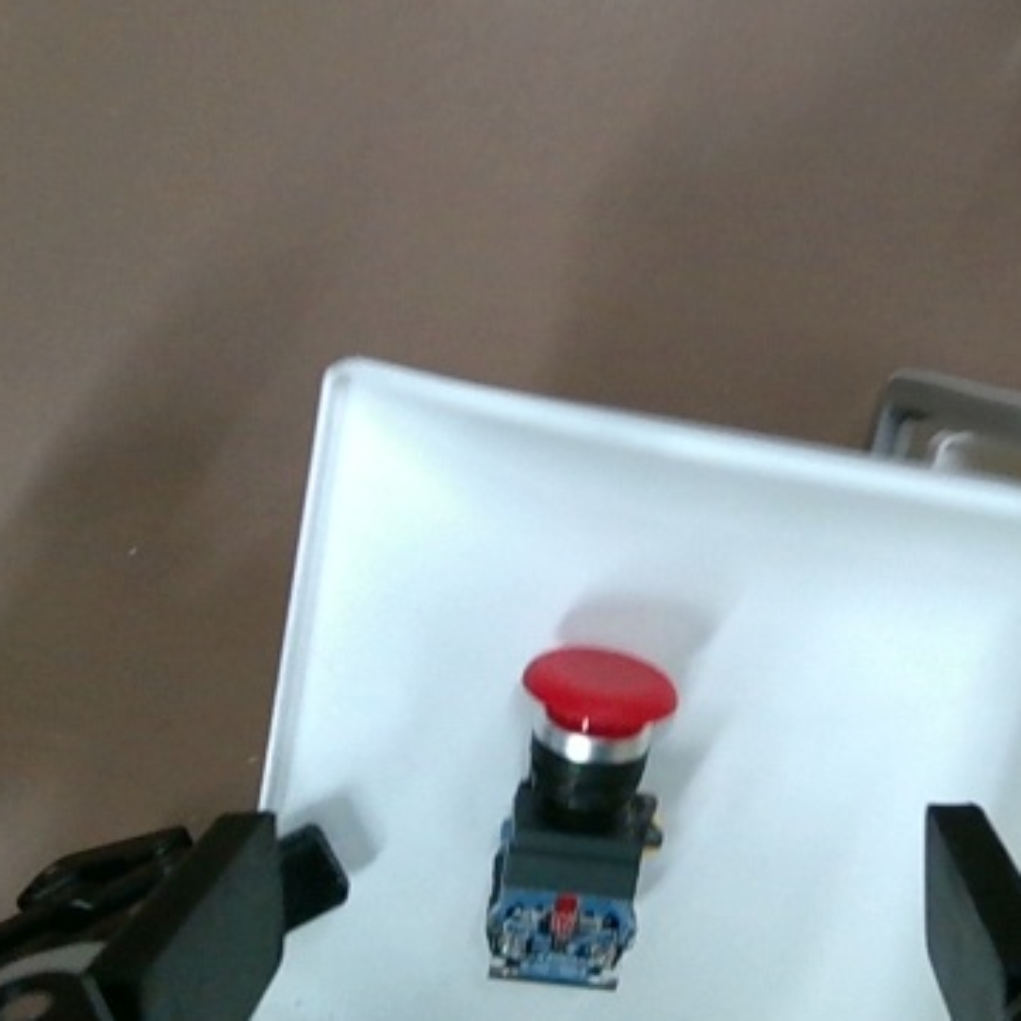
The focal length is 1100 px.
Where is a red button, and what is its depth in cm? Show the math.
Position in the image: (595, 691)
Edge pixels: (524, 677), (673, 707)
Span in pixels = √((673 − 524)² + (707 − 677)²) = 152 px
Actual span ≈ 3.5 cm
Distance from the camera = focal length × actual span / span in pixels = 1100 × 3.5 / 152 = 25.3 cm
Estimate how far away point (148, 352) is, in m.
0.410
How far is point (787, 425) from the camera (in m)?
0.437
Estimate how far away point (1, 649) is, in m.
0.423
